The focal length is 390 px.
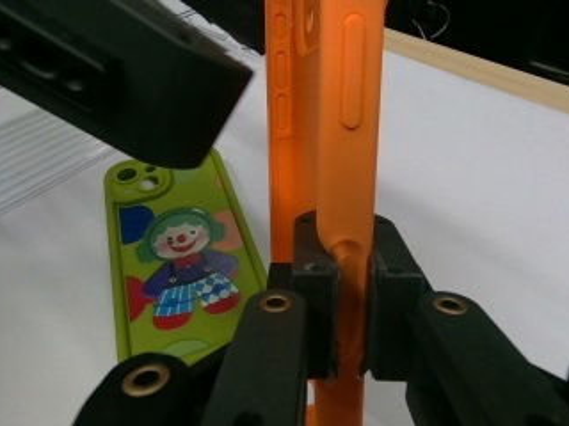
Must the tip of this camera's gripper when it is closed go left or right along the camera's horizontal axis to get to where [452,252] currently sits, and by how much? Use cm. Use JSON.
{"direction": "right", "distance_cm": 8.4}

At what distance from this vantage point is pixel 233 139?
0.30 meters

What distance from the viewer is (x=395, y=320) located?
0.241ft

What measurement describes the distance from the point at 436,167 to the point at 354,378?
0.718 ft

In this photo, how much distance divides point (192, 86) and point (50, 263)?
0.21 meters

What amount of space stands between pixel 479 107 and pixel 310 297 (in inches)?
12.33

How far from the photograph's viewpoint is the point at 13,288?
0.21 metres

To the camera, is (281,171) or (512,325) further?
(512,325)

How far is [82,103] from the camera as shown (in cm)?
6.3

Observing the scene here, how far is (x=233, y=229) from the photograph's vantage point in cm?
22.2

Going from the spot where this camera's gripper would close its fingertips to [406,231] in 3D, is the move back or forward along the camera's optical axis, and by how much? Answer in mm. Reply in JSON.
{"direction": "forward", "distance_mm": 120}

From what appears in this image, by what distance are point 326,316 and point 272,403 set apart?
0.03 m

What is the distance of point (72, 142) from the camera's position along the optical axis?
11.68 inches

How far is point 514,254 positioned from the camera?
0.22 metres

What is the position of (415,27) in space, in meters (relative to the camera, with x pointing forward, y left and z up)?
(1.370, -0.474, 0.673)

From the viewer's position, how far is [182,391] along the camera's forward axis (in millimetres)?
54

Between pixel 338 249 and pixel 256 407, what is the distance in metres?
0.04

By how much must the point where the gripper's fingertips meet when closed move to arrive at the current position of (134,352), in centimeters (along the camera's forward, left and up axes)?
(6.4, 8.1, -5.6)

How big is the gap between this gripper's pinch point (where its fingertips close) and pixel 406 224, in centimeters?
13.8

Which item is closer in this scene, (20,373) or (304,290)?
(304,290)

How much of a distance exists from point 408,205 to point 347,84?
0.19m

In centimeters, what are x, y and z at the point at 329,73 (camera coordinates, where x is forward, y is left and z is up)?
(6.8, -0.8, 2.5)

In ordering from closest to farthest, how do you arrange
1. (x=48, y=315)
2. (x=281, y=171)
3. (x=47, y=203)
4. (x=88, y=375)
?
(x=281, y=171) → (x=88, y=375) → (x=48, y=315) → (x=47, y=203)

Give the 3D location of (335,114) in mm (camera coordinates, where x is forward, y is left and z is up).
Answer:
(70, -9, 18)

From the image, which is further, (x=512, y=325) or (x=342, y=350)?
(x=512, y=325)

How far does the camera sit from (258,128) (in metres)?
0.30

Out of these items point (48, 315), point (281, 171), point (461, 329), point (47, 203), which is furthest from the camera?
point (47, 203)
